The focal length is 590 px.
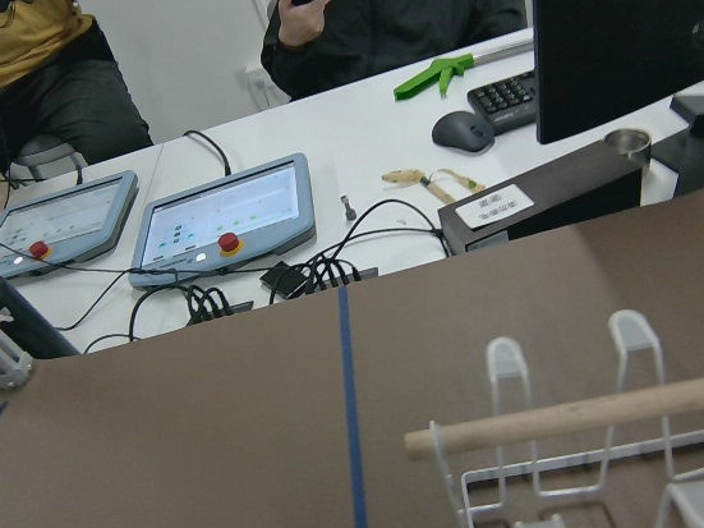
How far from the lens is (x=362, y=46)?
129.6cm

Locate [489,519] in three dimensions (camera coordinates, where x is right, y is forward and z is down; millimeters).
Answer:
(96, 411, 178)

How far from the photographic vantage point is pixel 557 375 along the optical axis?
0.482 m

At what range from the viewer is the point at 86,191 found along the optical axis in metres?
1.138

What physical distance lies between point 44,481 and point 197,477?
0.166 meters

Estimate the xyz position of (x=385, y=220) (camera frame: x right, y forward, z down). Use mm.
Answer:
(48, 851, -63)

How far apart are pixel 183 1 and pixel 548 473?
2.257m

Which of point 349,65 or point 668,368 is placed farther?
point 349,65

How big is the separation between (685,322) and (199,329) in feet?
1.536

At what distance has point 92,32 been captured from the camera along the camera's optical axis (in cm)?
152.8

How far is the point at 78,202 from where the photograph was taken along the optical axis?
1115 millimetres

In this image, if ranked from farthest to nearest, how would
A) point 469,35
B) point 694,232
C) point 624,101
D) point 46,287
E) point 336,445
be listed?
point 469,35, point 46,287, point 624,101, point 694,232, point 336,445

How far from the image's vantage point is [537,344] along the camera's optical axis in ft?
1.665

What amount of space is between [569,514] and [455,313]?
0.673 ft

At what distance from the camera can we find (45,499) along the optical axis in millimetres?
542

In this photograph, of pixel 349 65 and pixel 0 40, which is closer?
pixel 349 65

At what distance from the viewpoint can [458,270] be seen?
0.597 meters

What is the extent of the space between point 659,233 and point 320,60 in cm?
93.8

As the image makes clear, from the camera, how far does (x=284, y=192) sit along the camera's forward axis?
0.928m

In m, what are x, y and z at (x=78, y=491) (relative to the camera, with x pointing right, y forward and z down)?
(-0.250, 0.537, 0.208)

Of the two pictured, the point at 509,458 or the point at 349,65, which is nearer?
the point at 509,458

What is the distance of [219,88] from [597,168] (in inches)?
79.92

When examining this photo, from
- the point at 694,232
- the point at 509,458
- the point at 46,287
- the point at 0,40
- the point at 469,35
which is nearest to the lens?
the point at 509,458
